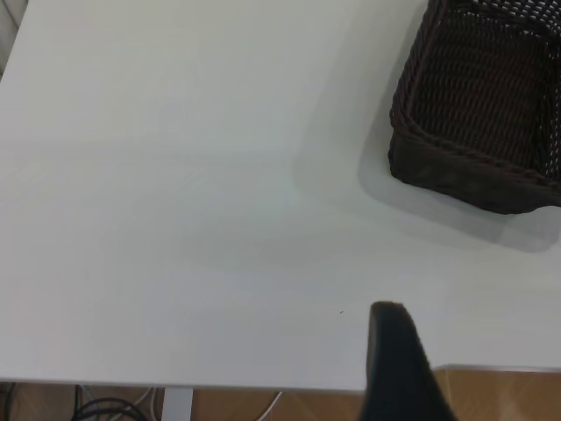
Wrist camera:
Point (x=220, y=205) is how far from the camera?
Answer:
48.9 centimetres
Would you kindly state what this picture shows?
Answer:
The picture shows a dark, open woven basket on an otherwise largely empty white surface, viewed from above.
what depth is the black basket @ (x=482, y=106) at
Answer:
54.0 centimetres
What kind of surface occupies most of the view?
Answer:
It is a plain, smooth white surface resembling a tabletop.
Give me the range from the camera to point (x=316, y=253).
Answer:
47.4 centimetres
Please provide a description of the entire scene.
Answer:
A white, table-like surface fills most of the view, with a dark woven basket standing at the upper right, partly cut off by the edge of the image. A dark, blurred shape, probably part of the gripper, extends upward from the bottom edge. Below the near edge of the surface, a brown floor and some cables are visible.
